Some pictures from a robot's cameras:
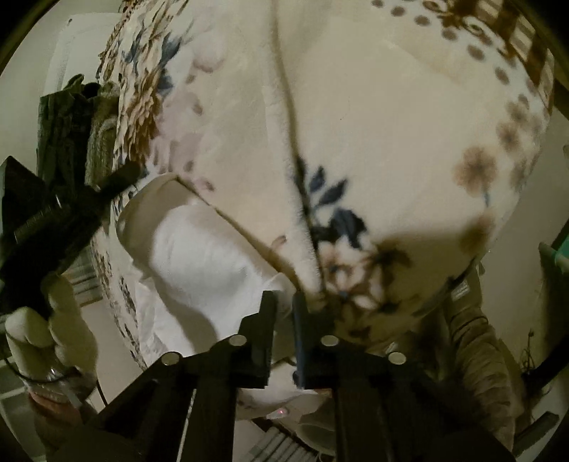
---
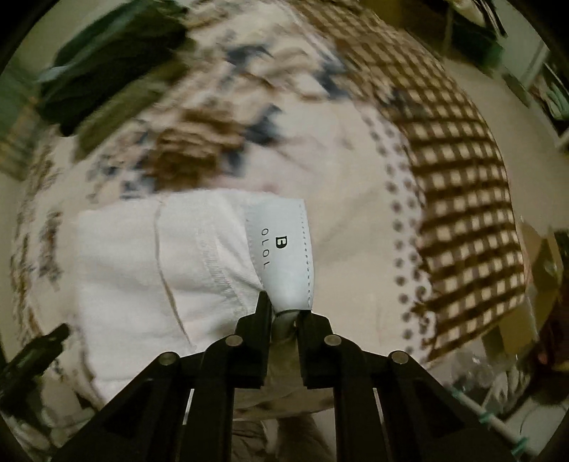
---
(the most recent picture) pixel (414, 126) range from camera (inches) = 7
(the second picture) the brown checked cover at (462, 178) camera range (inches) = 6
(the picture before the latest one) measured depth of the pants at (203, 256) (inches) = 5
